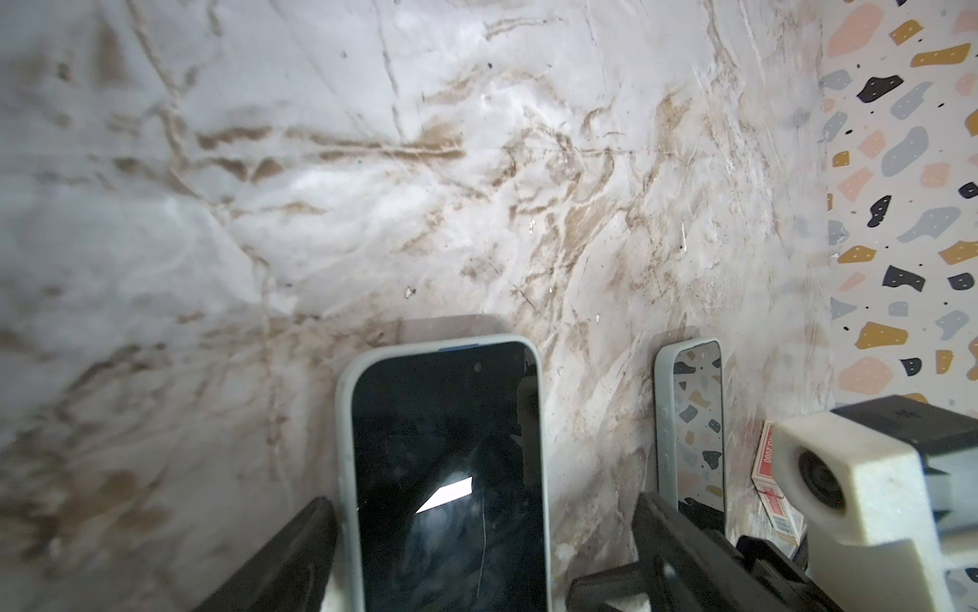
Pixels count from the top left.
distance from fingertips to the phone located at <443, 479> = 21 mm
